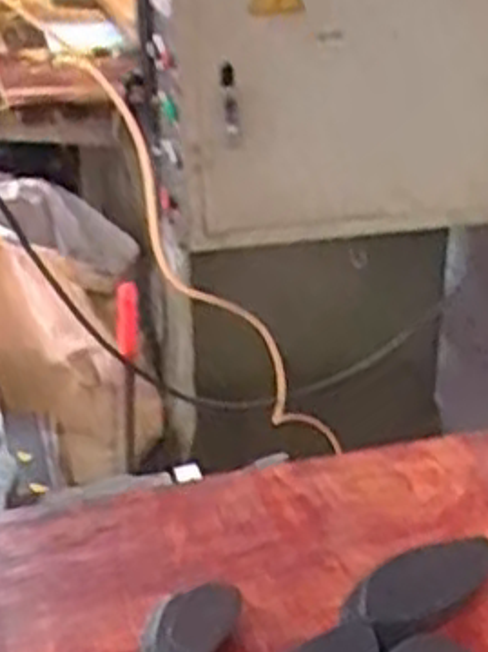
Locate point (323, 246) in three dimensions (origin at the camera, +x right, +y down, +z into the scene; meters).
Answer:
(0.137, -0.134, 1.893)

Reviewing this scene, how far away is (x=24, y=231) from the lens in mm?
2459

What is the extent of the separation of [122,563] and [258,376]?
3.602 ft

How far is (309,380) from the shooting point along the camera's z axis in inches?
77.26

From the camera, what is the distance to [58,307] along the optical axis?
7.986 feet

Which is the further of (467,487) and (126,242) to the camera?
(126,242)

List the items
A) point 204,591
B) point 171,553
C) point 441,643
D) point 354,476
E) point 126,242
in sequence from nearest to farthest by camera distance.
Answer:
point 441,643
point 204,591
point 171,553
point 354,476
point 126,242

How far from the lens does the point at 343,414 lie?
6.670 feet

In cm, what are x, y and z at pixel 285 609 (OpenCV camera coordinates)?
(2.8, 19.2, 73.2)

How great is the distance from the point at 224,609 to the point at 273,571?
3.07 inches

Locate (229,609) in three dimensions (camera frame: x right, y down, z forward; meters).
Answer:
(-0.010, 0.186, 0.710)

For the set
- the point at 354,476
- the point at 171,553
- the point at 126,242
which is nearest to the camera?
the point at 171,553

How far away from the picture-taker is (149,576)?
30.94 inches

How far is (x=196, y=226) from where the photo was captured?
1.78 m

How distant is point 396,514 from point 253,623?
18.5 cm

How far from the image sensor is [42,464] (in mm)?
2271

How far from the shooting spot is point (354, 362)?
199.7 centimetres

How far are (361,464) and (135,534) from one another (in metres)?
0.20

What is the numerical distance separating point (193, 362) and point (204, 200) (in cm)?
44.5

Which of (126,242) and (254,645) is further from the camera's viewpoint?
(126,242)

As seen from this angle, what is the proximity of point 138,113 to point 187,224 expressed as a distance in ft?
0.92

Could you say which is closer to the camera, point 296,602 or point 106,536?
point 296,602

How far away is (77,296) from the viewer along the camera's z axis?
93.34 inches
